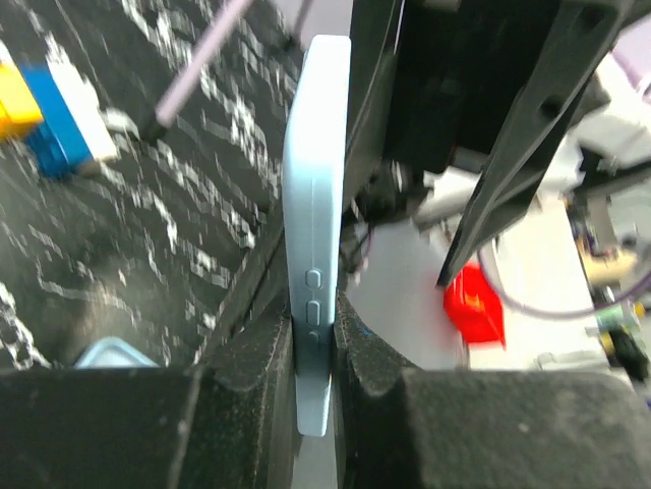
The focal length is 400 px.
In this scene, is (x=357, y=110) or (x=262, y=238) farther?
(x=262, y=238)

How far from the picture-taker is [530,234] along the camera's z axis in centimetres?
263.6

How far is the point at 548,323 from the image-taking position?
2.241 metres

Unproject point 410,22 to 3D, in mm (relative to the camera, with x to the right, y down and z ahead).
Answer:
(43, -104, 183)

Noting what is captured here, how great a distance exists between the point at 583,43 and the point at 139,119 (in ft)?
1.091

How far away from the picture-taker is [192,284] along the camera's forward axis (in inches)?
13.83

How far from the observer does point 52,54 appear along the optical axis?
0.305 m

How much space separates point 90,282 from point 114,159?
0.106 m

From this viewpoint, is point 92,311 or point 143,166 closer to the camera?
point 92,311

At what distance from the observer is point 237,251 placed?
40.7cm

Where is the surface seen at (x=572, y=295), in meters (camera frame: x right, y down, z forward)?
(1.468, 0.278, 2.278)

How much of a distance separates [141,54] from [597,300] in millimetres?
2715

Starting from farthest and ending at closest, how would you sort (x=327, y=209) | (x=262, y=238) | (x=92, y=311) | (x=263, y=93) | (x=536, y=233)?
(x=536, y=233) > (x=263, y=93) > (x=262, y=238) > (x=92, y=311) > (x=327, y=209)

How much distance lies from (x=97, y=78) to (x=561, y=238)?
2817mm

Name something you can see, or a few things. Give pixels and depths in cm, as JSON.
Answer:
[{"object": "light blue phone case", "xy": [315, 204], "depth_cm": 7.8}]

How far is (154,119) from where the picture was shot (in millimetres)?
337

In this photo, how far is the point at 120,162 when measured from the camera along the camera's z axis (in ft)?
1.072

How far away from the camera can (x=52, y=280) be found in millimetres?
263
